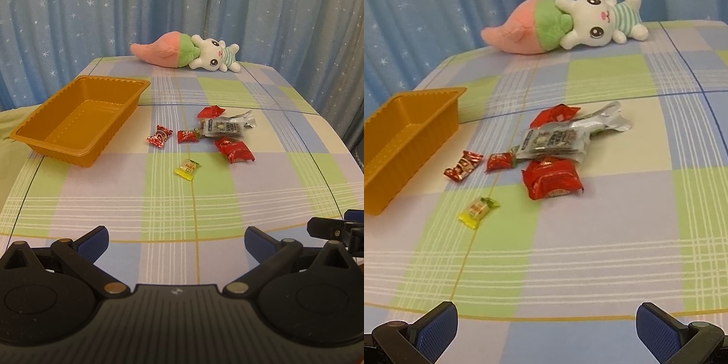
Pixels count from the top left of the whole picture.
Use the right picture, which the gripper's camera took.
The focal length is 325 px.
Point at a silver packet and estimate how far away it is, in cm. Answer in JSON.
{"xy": [561, 140], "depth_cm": 37.6}
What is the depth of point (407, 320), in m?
0.310
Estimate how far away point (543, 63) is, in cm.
62.9
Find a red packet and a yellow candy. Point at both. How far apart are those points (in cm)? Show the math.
Red packet: pixel (553, 184), depth ~ 35.1 cm
Yellow candy: pixel (477, 212), depth ~ 36.8 cm
Difference in the image plane ~ 9.2 cm
Depth difference = 36.8 - 35.1 = 1.7 cm
Straight-line distance = sqrt(difference in the image plane**2 + depth difference**2) = sqrt(9.2**2 + 1.7**2) = 9.4 cm
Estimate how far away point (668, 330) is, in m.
0.097
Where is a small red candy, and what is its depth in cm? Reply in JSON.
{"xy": [500, 161], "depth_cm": 41.4}
